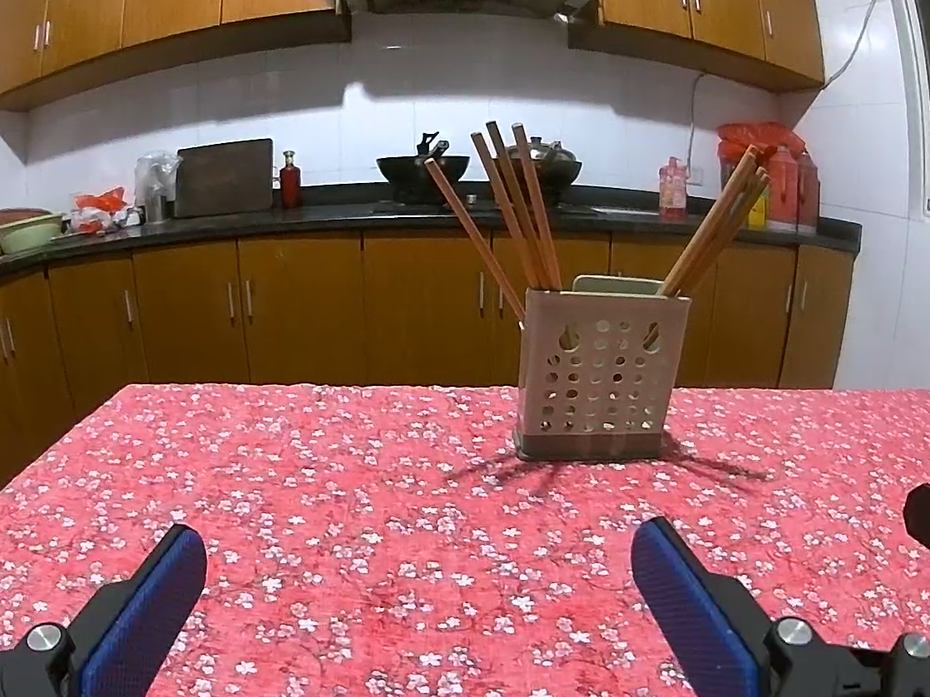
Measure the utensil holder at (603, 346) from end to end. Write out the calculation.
Actual size ~ 15.7 cm
Endpoints: (595, 461), (608, 277)
Apparent size = sqrt((608 - 595)**2 + (461 - 277)**2) = 184 px
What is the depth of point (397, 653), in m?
0.233
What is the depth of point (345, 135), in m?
1.851
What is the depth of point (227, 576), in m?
0.280
